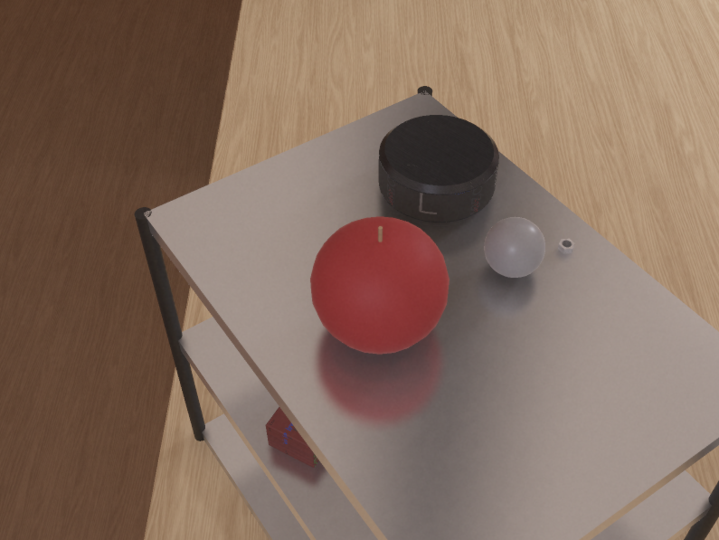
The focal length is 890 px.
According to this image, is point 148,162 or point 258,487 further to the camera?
point 148,162

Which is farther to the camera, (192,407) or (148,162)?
(148,162)

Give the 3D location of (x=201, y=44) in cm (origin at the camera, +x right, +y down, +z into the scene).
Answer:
(-48.2, -68.6, 270.9)

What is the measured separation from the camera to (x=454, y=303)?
0.578 m

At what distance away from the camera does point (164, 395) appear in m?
1.852

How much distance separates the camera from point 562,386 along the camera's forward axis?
53.3 cm

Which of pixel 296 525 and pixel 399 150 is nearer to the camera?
pixel 399 150

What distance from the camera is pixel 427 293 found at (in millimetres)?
506

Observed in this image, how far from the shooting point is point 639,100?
3.949 feet

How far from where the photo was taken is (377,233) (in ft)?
1.682

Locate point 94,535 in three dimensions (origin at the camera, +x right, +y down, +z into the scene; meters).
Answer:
(-0.490, 0.490, 1.646)

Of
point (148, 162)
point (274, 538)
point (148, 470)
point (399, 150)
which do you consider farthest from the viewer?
point (148, 162)

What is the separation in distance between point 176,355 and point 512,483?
0.357 metres

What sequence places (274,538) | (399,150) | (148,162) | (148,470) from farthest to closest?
(148,162) > (148,470) > (274,538) > (399,150)

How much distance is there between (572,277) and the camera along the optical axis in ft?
1.943

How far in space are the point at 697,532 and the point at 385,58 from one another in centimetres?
81.7

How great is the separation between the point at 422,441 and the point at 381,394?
4.0cm

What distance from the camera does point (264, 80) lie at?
1240 mm

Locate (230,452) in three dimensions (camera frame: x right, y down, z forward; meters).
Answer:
(-0.120, 0.170, 0.828)

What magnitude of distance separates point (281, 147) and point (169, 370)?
0.892 metres

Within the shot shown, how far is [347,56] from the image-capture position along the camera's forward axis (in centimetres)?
127.8

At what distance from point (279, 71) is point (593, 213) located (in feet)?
1.596

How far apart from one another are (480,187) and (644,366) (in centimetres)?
16.2
